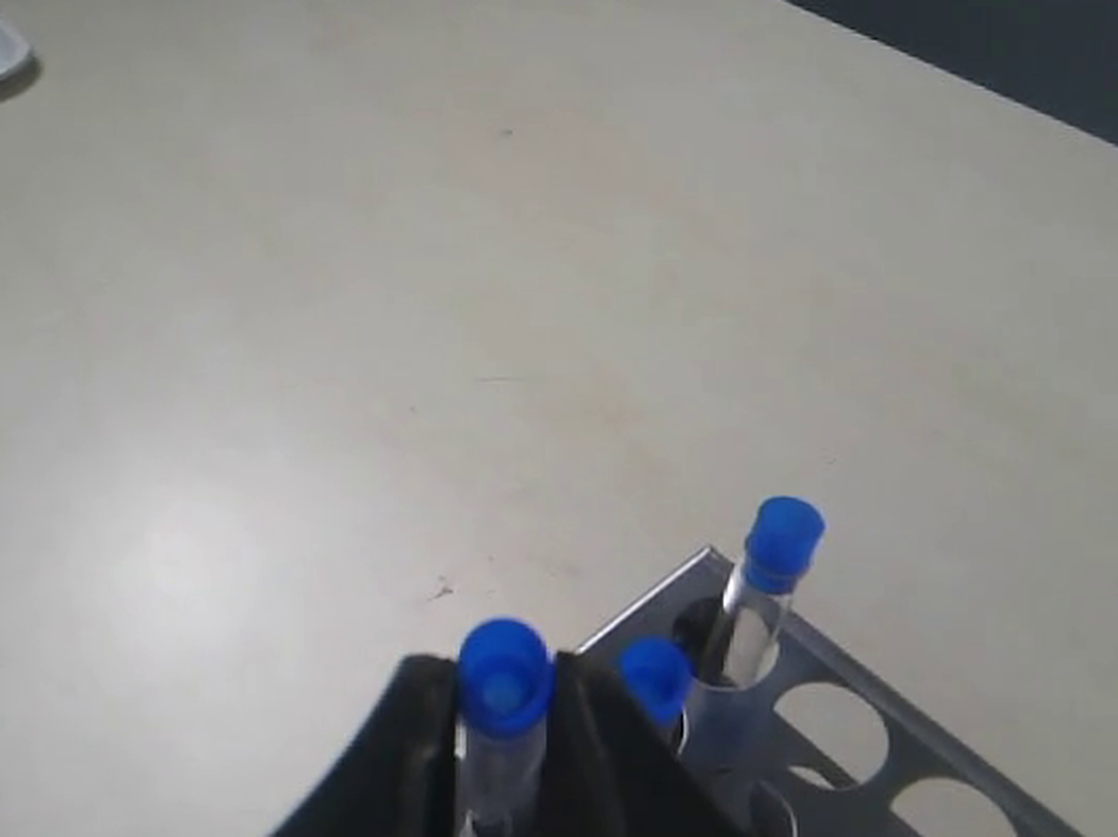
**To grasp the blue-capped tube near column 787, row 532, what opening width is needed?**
Roughly 0.5 inches.

